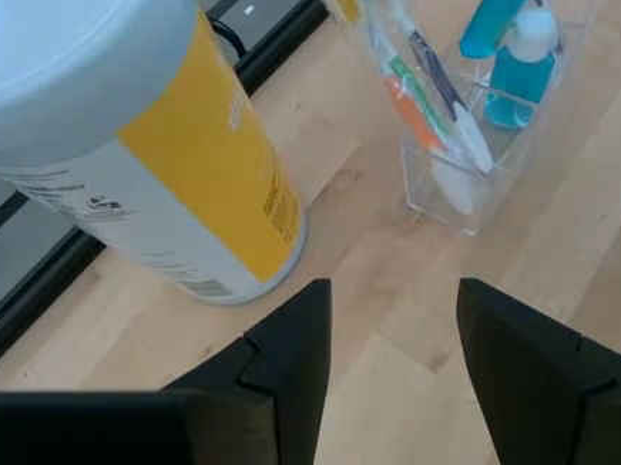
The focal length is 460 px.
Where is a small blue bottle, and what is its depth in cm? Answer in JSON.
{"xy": [524, 57], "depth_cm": 27.2}
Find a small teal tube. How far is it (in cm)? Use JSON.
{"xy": [493, 12], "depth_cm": 24.0}
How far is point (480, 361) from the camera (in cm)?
9.1
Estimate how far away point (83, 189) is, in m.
0.169
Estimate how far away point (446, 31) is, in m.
0.396
